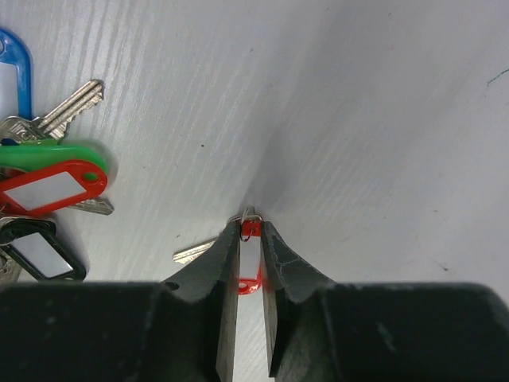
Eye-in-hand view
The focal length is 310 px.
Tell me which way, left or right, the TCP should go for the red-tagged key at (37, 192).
To line up with the red-tagged key at (37, 192), the gripper must shift left.
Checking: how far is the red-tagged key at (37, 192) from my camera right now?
The camera is separated from the red-tagged key at (37, 192) by 13.4 cm.
